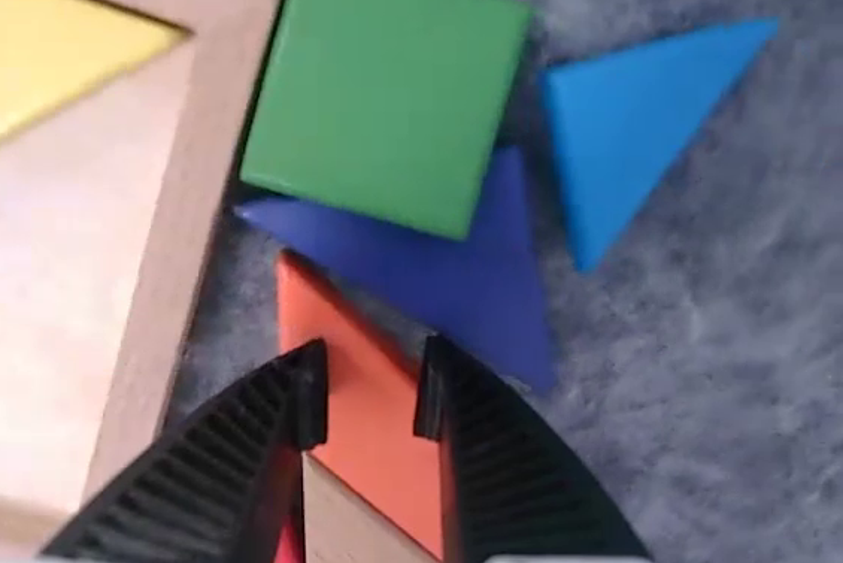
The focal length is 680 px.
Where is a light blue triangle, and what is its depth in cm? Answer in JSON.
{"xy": [627, 118], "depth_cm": 10.3}
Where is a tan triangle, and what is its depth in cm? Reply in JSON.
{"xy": [358, 544], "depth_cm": 13.9}
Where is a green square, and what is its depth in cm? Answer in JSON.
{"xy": [388, 90], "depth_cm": 9.7}
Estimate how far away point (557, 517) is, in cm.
8.4
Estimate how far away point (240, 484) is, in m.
0.09
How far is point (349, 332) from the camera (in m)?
0.12
